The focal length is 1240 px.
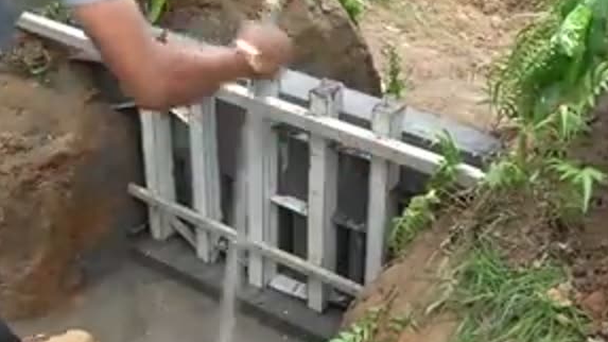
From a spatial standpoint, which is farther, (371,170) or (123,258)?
(123,258)

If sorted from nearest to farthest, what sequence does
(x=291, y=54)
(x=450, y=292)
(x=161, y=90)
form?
1. (x=161, y=90)
2. (x=450, y=292)
3. (x=291, y=54)

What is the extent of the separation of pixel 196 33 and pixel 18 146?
0.58 meters

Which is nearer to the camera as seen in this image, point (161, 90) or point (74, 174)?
point (161, 90)

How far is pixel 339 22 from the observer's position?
11.8 ft

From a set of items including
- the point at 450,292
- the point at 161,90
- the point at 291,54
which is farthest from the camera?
the point at 291,54

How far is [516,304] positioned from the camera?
8.33ft

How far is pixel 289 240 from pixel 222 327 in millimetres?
298

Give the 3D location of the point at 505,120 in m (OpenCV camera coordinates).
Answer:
(0.49, -0.12, 3.02)

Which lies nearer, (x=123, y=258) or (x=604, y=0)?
(x=604, y=0)

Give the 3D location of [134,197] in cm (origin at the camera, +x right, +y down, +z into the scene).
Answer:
(-50, 8, 370)

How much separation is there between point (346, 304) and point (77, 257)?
800mm

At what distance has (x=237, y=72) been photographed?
2401mm

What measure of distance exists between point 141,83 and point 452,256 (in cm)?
87

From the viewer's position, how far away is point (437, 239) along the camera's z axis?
2.80 m

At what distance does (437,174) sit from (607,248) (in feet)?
1.47

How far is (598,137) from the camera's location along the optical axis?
8.93 ft

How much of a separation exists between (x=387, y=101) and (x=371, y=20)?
200cm

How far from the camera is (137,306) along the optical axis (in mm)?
3568

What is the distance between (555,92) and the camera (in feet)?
8.91

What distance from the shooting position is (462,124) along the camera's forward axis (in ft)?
10.1

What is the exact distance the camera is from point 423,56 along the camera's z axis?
4.86 metres

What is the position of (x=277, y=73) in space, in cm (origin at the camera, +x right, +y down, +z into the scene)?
(-7, -24, 304)
